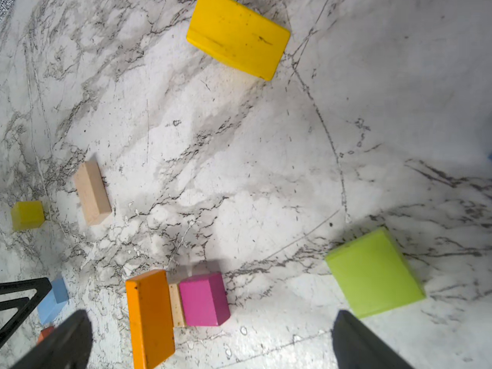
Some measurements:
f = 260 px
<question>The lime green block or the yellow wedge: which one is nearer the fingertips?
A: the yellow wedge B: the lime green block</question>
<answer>B</answer>
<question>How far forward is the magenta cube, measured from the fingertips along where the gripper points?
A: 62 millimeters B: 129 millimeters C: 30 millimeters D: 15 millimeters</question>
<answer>A</answer>
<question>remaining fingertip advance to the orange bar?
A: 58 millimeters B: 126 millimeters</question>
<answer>A</answer>
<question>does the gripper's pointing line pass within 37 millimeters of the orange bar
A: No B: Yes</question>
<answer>A</answer>
